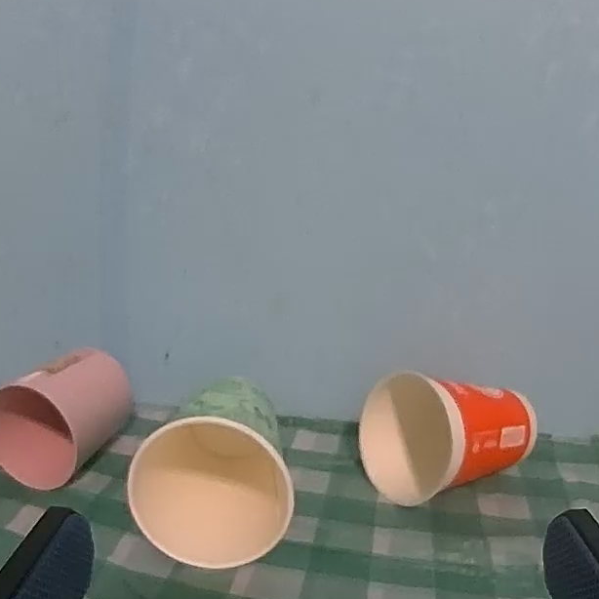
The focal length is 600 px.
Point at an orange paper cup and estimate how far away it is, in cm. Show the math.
Location: (428, 436)
Edge pixels: (362, 458), (516, 391)
Apparent size = √((516 − 362)² + (458 − 391)²) = 168 px
Actual size ≈ 11.8 cm
Depth = focal length × actual size ÷ apparent size = 600 × 11.8 ÷ 168 = 42.1 cm
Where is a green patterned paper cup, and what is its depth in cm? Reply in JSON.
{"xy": [211, 494], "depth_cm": 34.7}
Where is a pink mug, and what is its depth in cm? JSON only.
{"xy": [43, 422], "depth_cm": 38.6}
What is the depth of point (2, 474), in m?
0.358
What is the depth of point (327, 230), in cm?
43.7
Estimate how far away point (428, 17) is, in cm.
38.1
